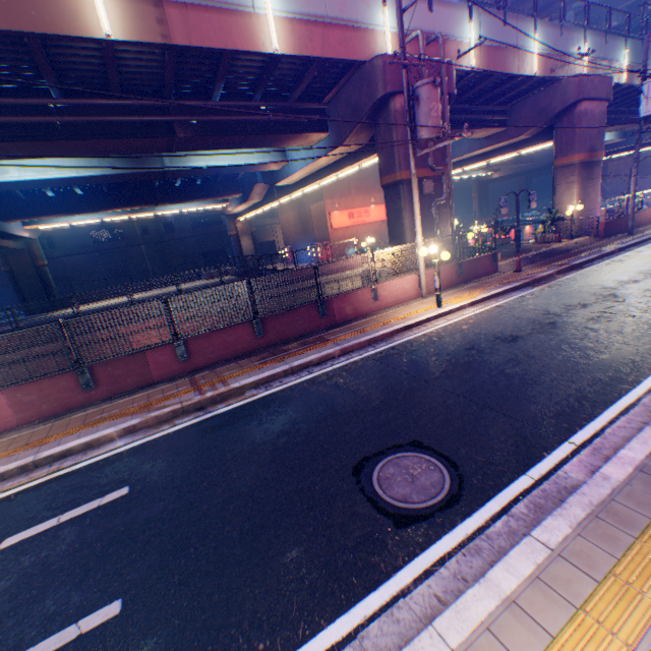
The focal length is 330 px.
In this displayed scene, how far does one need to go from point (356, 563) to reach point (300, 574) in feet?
2.03

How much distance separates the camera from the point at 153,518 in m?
4.65

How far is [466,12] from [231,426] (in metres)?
20.0

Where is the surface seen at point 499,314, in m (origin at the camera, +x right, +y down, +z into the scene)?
(5.60, -0.34, 10.45)

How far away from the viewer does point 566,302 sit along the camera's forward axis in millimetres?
10500

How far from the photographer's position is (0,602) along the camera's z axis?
380cm

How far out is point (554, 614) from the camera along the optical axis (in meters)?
2.64

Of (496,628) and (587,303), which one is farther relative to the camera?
(587,303)

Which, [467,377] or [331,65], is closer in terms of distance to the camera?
[467,377]

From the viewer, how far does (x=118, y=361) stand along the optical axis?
8.57 m

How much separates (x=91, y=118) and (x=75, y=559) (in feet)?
44.8

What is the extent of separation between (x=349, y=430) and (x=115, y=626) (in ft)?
12.5

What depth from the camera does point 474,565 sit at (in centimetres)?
330

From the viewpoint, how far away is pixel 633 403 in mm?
5277

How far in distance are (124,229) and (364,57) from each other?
140 ft

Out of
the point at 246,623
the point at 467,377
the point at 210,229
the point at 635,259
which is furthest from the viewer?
the point at 210,229

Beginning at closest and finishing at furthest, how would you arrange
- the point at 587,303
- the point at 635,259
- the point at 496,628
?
the point at 496,628 → the point at 587,303 → the point at 635,259

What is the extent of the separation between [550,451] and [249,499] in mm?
4334

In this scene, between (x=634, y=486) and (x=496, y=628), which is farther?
(x=634, y=486)

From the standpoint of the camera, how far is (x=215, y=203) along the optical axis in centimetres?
3453

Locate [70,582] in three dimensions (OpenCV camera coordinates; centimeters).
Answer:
(-305, 308, 390)

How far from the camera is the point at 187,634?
315 centimetres

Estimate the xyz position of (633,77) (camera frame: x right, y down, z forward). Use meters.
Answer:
(21.27, -17.12, 22.50)
